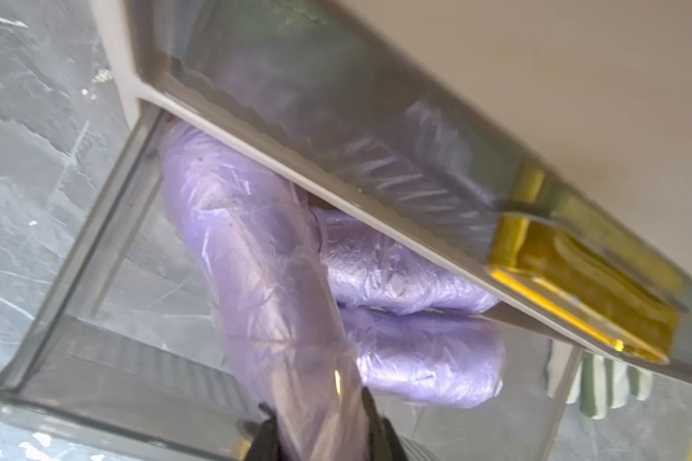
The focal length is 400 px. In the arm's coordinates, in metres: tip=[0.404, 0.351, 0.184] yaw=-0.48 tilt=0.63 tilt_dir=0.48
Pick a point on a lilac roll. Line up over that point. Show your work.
Lilac roll: at (433, 359)
Where the gripper would land: (317, 439)
Gap right in the image ≈ 0.076 m
Gap up in the image ≈ -0.005 m (measured in the arm's xy plane; from this camera angle, the point appears above the landing spot)
Image right, in the arm's axes = (cos(yaw), sin(yaw)) = (cos(-0.48), sin(-0.48)) = (0.887, -0.462)
Image up, in the arm's axes = (-sin(yaw), cos(yaw)) = (0.462, 0.887)
Move = gap right * image right + gap up * image up = 0.076 * (0.887, -0.462) + (-0.005) * (0.462, 0.887) = (0.065, -0.040) m
Target = tip + move = (0.404, 0.351) + (0.065, -0.040) = (0.469, 0.311) m
Distance to move = sqrt(0.065^2 + (-0.040)^2) = 0.076 m
Lined up before moving (within 0.02 m)? 0.076 >= 0.02, so no
